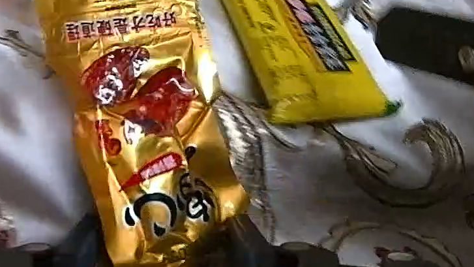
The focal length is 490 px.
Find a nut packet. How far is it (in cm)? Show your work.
Position in the image: (126, 42)
Opposite edges: (78, 149), (215, 113)
Size in pixels = sqrt((215 - 78)^2 + (149 - 113)^2) = 142 px
Physical size ≈ 4.2 cm
Distance = focal length * physical size / size in pixels = 490 * 4.2 / 142 = 14.5 cm
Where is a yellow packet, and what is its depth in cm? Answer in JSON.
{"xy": [310, 71], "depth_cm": 18.9}
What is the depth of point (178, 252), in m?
0.131
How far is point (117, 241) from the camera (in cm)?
12.9
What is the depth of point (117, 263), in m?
0.127
